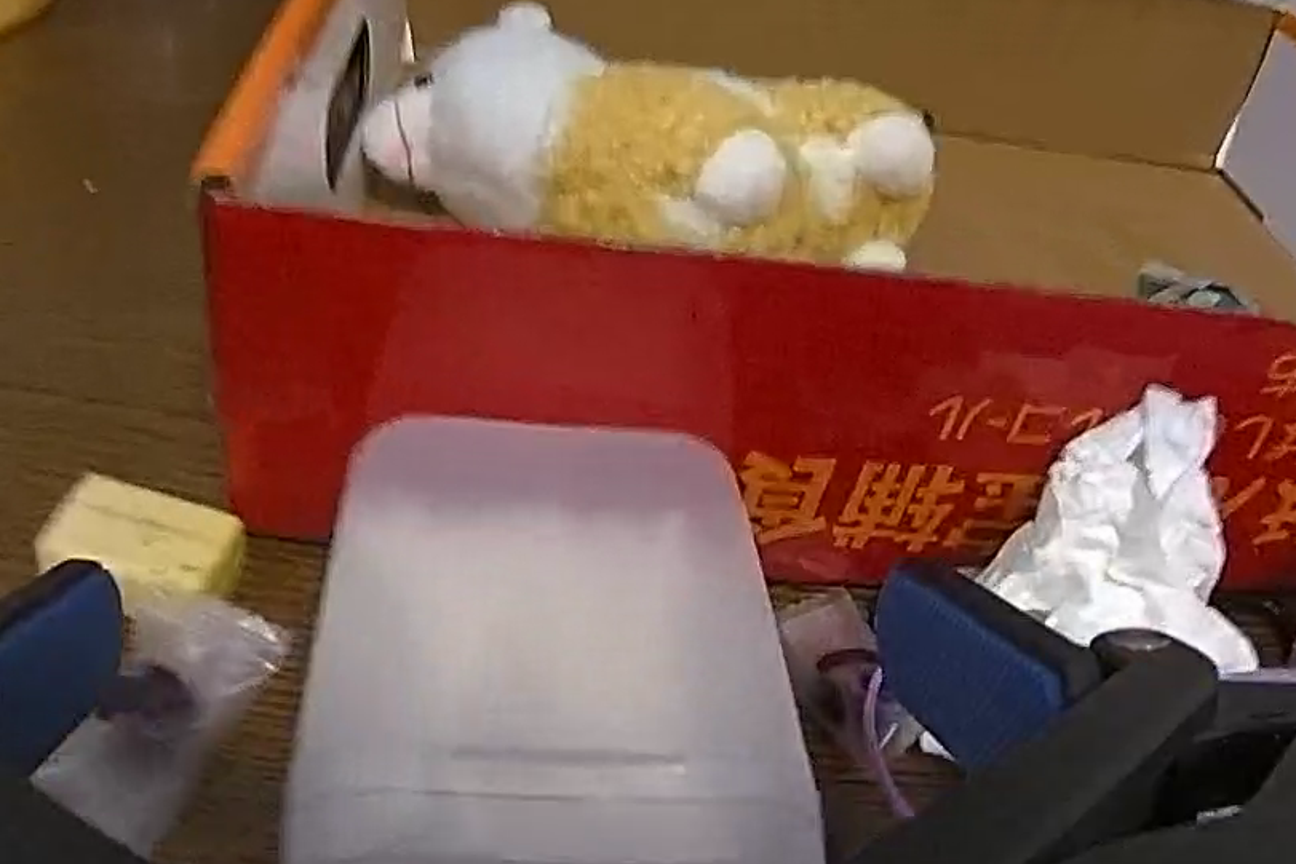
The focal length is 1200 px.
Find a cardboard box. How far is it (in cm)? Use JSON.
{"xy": [1116, 125], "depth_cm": 40.0}
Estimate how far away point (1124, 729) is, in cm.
7.8
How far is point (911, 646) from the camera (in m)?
0.129
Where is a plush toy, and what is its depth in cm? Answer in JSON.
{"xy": [512, 125], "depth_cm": 27.2}
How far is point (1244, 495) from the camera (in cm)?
19.8
